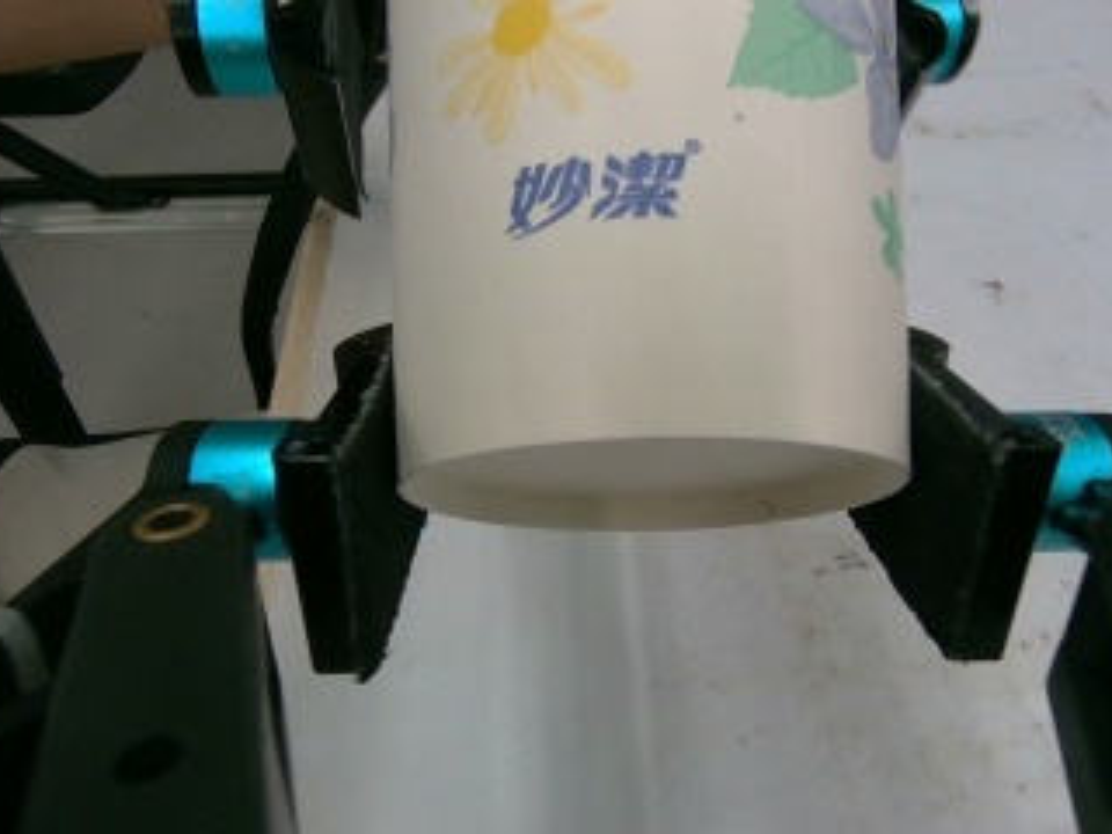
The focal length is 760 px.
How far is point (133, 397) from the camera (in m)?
1.10
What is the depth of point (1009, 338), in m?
0.27
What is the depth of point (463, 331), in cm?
7.5
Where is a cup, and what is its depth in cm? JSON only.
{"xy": [644, 262], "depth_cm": 6.9}
